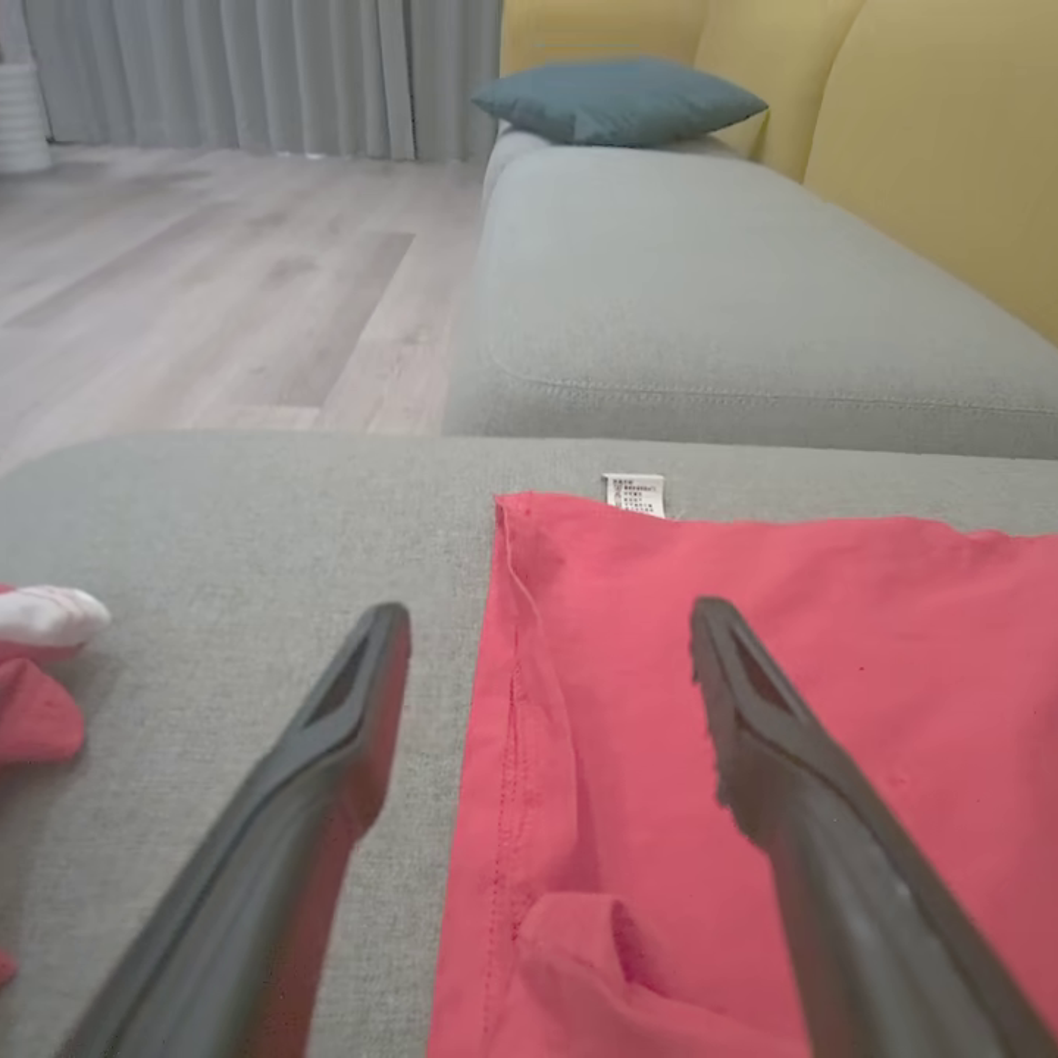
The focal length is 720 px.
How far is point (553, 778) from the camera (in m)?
0.194
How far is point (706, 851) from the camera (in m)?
0.184
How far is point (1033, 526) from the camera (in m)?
0.323
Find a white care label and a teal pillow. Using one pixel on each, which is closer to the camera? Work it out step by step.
White care label: at (634, 490), depth: about 33.2 cm
Teal pillow: at (639, 100), depth: about 143.0 cm
Compare the depths: 33.2 < 143.0
Answer: white care label
